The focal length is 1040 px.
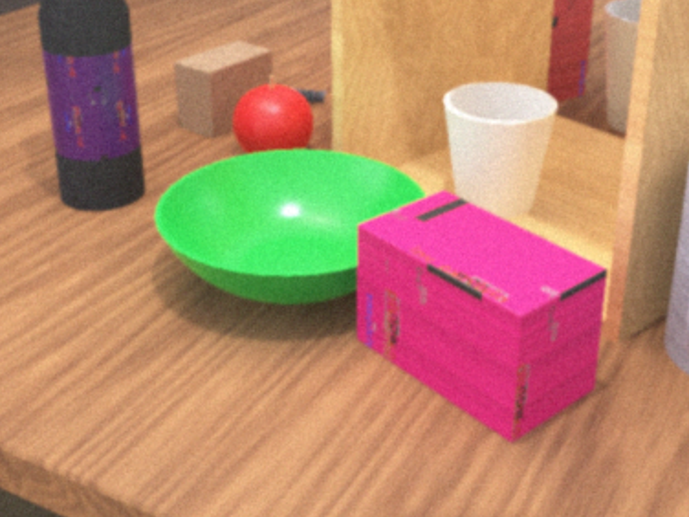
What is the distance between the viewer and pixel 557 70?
91.2cm

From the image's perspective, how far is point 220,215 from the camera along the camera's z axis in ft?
2.31

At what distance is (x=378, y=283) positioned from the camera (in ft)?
1.88

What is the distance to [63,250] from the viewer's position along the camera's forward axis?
0.70 m

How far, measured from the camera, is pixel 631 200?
0.56m

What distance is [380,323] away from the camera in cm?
58.5

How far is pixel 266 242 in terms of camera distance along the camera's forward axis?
0.70 meters

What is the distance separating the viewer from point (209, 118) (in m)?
0.85

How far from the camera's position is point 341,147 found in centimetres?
74.2
